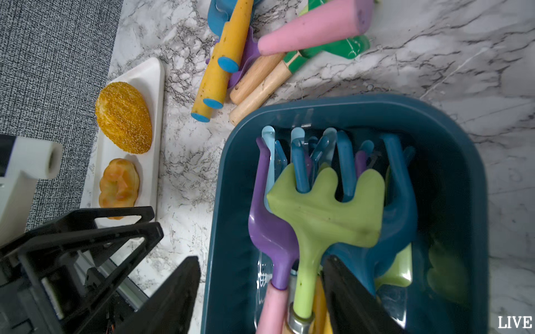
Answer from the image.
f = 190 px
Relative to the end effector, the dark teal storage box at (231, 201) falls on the left.
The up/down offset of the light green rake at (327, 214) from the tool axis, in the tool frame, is 1.0 cm up.
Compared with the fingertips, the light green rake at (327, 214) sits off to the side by 4.0 cm to the right.
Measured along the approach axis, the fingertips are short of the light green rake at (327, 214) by 2.7 cm.
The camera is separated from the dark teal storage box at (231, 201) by 18.2 cm.
